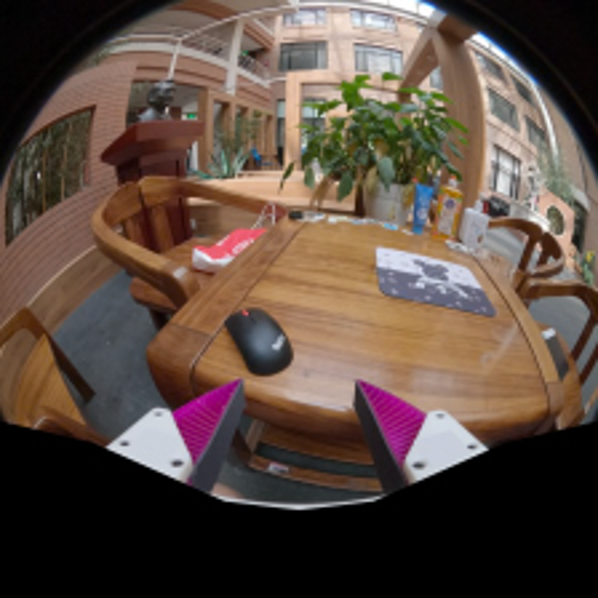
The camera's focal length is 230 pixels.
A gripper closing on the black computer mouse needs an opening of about 5.0 cm.
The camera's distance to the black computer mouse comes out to 24.5 cm.
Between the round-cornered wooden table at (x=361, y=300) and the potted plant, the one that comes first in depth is the round-cornered wooden table.
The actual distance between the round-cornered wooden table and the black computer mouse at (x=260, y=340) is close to 18.0 cm.
